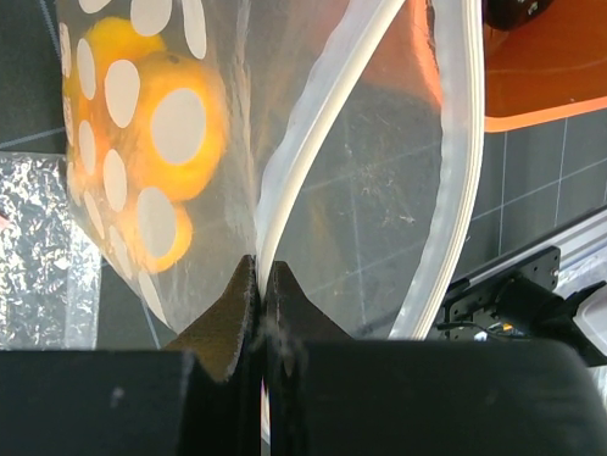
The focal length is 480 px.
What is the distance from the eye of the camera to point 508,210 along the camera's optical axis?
58.9 cm

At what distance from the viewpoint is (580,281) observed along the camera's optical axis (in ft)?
2.398

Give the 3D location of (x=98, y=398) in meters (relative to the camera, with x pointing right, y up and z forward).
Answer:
(-0.014, -0.011, 0.032)

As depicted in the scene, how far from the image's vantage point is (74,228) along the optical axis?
33.8 cm

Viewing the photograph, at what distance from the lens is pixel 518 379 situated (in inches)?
1.33

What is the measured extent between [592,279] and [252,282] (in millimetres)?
775

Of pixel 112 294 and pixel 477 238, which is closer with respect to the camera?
pixel 112 294

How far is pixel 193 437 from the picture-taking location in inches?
1.53

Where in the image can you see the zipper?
(354, 59)

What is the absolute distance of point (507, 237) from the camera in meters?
0.608

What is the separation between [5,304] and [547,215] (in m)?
0.615

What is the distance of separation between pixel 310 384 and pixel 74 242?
0.350 m

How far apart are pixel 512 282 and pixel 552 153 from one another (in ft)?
0.544

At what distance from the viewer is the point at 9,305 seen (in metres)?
0.333

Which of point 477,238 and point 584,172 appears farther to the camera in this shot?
point 584,172

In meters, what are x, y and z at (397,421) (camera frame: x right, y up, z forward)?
(0.006, -0.012, 0.032)

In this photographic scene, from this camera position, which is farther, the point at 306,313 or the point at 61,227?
the point at 61,227

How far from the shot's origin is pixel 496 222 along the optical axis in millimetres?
586

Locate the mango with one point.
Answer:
(146, 145)
